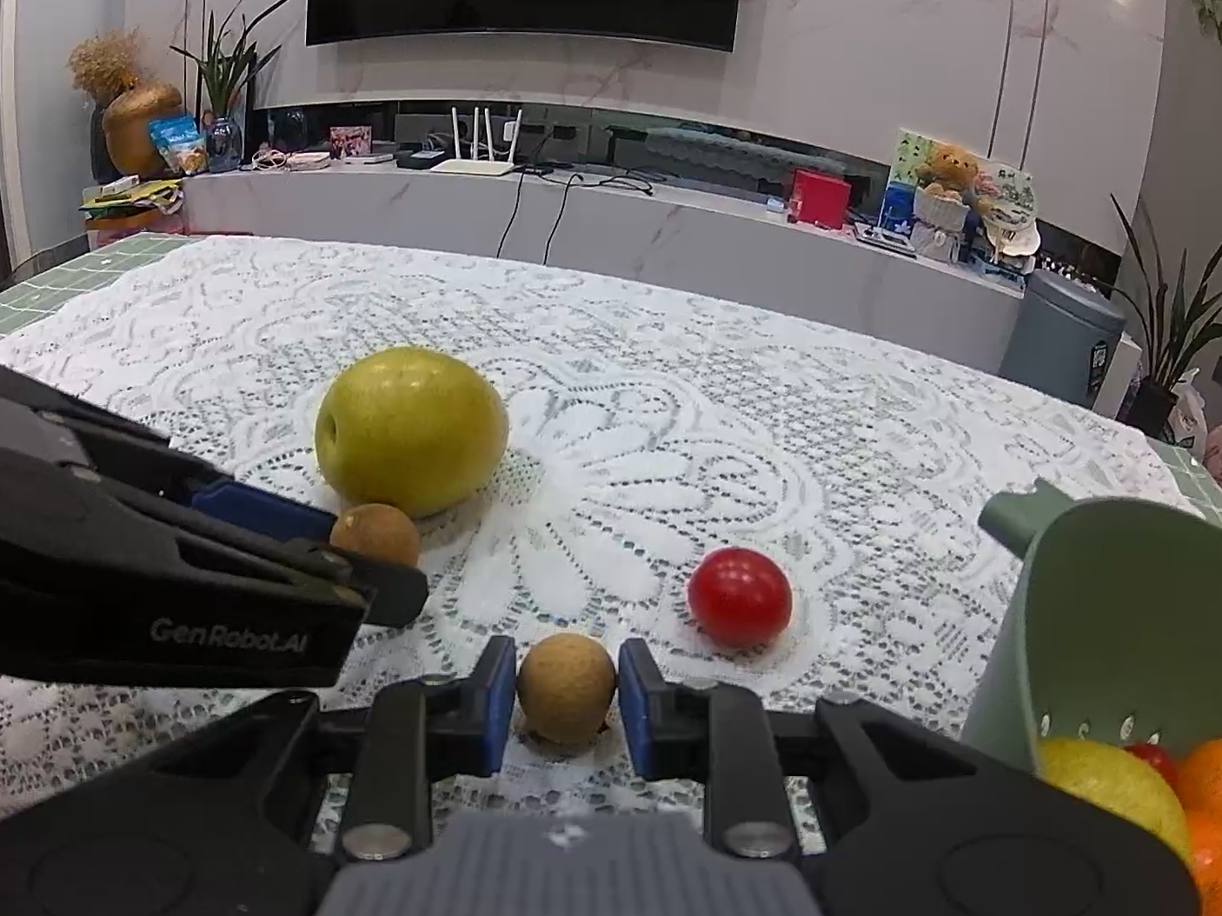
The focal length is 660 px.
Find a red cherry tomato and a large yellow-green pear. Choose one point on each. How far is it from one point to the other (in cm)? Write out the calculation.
Red cherry tomato: pixel (740, 597), depth: about 18.2 cm
Large yellow-green pear: pixel (412, 432), depth: about 19.5 cm
Difference across the image: about 10.8 cm
Depth difference = 19.5 - 18.2 = 1.3 cm
Distance = sqrt(difference across the image^2 + depth difference^2) = sqrt(10.8^2 + 1.3^2) = 10.9 cm
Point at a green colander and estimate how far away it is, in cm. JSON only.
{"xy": [1119, 610], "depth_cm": 14.1}
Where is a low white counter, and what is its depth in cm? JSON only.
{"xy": [667, 219], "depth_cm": 136.2}
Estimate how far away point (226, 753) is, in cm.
7.3
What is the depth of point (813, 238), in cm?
128.7
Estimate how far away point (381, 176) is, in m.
1.48
